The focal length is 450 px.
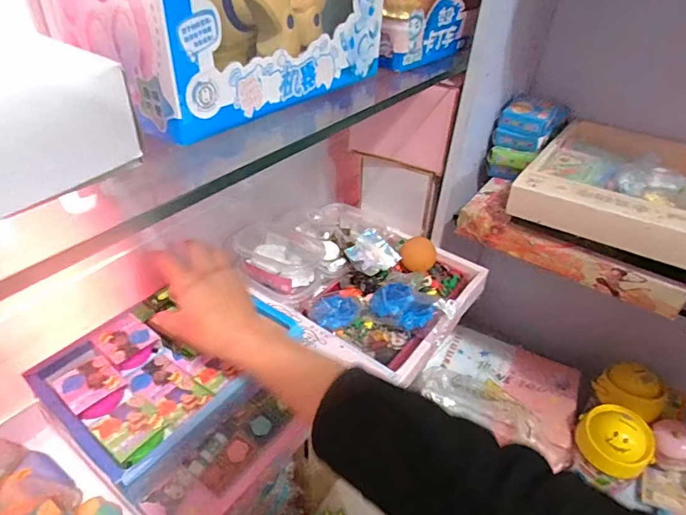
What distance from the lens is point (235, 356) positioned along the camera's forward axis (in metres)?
0.38

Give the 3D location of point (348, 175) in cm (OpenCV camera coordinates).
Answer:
(1.0, -14.6, 79.4)

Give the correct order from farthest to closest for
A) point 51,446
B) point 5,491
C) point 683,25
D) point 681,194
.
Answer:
1. point 683,25
2. point 681,194
3. point 51,446
4. point 5,491

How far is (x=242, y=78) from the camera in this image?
328 mm

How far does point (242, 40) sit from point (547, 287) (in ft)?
2.62

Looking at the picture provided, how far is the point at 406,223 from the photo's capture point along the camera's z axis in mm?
726

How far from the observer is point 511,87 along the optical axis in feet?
2.23

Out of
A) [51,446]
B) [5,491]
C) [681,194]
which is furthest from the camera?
[681,194]

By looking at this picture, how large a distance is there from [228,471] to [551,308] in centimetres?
78.1

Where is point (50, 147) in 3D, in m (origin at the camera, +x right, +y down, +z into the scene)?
(-0.150, -0.056, 0.228)

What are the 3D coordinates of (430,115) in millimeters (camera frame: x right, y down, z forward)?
(121, -196, 621)

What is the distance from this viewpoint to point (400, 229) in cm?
73.9

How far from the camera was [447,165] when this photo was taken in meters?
0.63

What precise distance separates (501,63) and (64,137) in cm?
55.2

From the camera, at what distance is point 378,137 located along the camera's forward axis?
678mm

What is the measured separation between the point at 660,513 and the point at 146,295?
0.88 m

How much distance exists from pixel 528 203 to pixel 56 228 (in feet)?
1.70

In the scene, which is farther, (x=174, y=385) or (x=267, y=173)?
(x=267, y=173)

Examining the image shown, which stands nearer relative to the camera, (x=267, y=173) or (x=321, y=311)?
(x=321, y=311)

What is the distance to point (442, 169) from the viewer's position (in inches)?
25.21

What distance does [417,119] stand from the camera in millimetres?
635

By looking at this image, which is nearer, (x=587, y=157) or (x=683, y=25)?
(x=587, y=157)

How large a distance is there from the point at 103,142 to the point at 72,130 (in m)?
0.02
